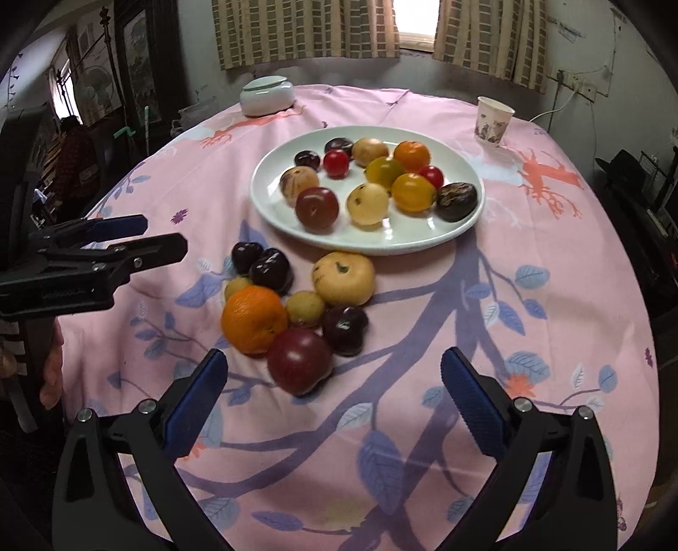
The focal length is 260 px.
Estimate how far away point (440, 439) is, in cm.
12.9
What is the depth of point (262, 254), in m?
0.201
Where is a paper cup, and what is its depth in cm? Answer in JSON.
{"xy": [495, 115], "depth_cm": 32.2}
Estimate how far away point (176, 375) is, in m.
0.159
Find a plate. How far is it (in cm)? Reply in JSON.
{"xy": [401, 234], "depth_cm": 23.2}
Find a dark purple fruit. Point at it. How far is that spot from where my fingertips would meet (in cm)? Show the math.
Where the fingertips would meet: at (337, 349), depth ~ 12.9 cm
Dark purple fruit: at (245, 253), depth ~ 20.2 cm
Ahead = object depth - fingertip depth = 20.2 - 12.9 = 7.3 cm
Right of the fingertips ~ -7.4 cm
Down from the fingertips ~ -5.6 cm
Distance = sqrt(ahead**2 + right**2 + down**2) = sqrt(7.3**2 + (-7.4)**2 + (-5.6)**2) = 11.8 cm
